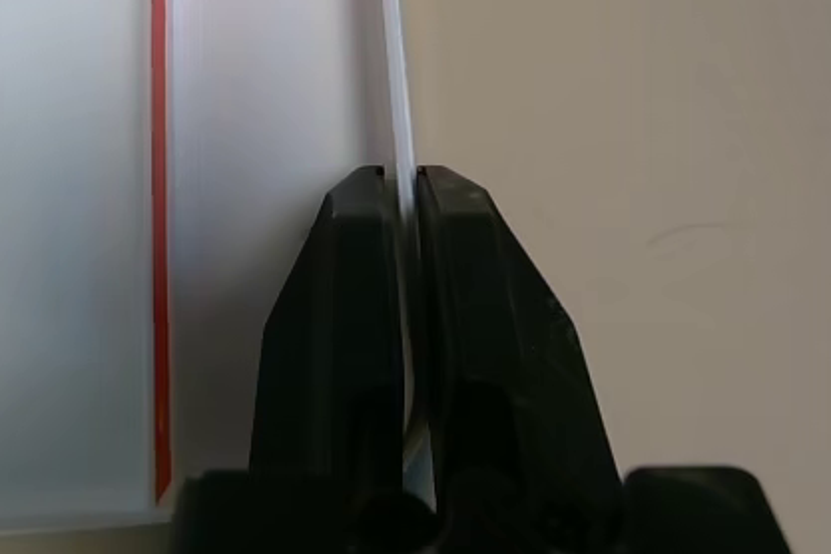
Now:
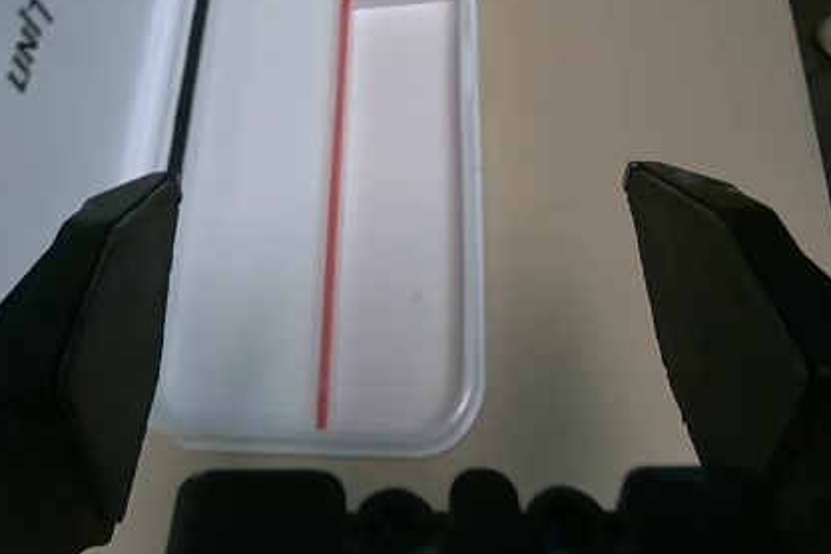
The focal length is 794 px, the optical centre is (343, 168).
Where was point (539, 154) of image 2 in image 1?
[730, 145]
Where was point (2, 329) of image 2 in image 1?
on the gripper
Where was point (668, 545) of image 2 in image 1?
on the gripper
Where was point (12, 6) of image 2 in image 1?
out of view
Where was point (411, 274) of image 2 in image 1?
hidden
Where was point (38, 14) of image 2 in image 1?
out of view
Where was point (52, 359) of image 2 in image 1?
on the gripper
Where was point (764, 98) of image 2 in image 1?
out of view
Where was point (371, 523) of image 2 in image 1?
on the gripper
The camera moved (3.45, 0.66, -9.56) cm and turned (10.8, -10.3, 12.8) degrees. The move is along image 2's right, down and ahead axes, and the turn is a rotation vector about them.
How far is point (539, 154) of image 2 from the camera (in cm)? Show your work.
In image 1: (730, 145)
Lens distortion: small
With the camera's turn undone = (730, 145) rotated by (-10.8, 10.3, -12.8) degrees = (926, 188)
Parallax in x = 926 − 539 = 387 px
Pixels from centre = 926 − 343 = 583 px
Depth = (focal length × move right − pixels from centre × move ahead) ÷ parallax = (794 × 3.45 − 583 × (-9.56)) ÷ 387 = (2739.3 − (-5573.48)) ÷ 387 = 8312.78 ÷ 387 = 21.5 cm
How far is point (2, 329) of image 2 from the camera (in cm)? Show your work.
In image 1: it moves with the camera, so can't triangulate
Depth by eye ≈ 8.4 cm
